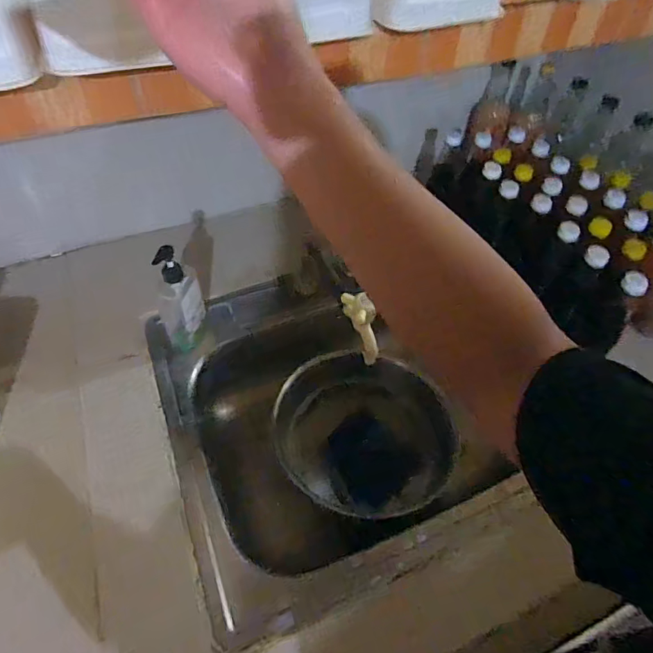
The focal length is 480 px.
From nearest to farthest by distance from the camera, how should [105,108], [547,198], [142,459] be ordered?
1. [105,108]
2. [142,459]
3. [547,198]

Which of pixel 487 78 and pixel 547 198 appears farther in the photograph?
pixel 487 78

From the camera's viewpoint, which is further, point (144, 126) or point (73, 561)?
point (144, 126)

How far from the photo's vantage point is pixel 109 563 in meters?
0.628

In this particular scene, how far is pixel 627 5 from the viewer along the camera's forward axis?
2.643 feet

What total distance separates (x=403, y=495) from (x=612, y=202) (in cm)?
60.0

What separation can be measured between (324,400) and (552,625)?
1.477 ft

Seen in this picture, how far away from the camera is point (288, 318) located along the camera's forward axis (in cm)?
89.4

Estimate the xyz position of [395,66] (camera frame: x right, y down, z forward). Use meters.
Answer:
(0.096, -0.363, 0.632)

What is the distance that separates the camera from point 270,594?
63.5 centimetres

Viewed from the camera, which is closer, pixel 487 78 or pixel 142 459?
pixel 142 459

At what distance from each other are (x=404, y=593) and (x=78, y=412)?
0.529m

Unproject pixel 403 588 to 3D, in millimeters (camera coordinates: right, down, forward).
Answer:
(93, 311, 610)

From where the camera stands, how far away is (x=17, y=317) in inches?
33.61

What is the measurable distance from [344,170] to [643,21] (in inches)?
34.36

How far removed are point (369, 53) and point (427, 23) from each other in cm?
8.6

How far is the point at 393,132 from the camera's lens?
41.15 inches

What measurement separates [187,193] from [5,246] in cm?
36.5

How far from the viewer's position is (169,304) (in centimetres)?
76.5

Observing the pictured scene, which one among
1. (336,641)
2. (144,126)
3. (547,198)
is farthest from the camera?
(144,126)

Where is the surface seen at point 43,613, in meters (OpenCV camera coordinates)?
(-0.324, 0.324, 0.582)

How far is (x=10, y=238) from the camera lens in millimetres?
931

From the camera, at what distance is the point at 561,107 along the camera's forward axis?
38.05 inches
